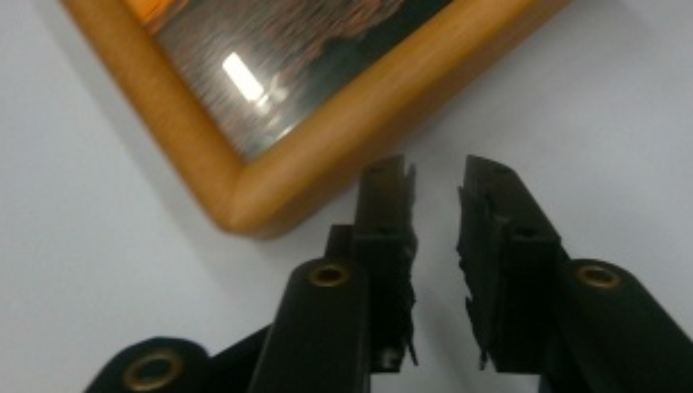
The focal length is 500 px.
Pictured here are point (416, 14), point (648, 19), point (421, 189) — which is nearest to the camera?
point (416, 14)

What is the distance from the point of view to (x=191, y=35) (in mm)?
133

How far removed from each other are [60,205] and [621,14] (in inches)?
7.39

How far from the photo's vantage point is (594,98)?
15.2cm

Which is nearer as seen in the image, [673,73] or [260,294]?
[260,294]

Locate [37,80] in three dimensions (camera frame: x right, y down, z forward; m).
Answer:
(-0.093, -0.035, 0.156)

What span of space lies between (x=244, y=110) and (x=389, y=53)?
3.9 centimetres

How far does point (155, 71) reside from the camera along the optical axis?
0.130 meters

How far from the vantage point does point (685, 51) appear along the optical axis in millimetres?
158

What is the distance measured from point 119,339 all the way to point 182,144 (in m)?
0.051

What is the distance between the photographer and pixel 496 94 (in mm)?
153

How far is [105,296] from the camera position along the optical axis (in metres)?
0.132

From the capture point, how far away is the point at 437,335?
0.418ft

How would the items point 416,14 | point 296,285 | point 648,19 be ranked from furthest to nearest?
1. point 648,19
2. point 416,14
3. point 296,285

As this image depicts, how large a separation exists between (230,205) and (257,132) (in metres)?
0.019

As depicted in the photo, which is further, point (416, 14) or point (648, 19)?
point (648, 19)

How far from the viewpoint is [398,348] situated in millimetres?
79

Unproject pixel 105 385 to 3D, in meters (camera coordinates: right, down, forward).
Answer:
(-0.027, 0.021, 0.059)

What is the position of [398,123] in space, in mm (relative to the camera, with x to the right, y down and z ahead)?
(13, -18, 121)

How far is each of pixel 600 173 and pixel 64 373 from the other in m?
0.153

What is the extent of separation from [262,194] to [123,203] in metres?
0.048

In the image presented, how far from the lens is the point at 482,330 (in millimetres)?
81
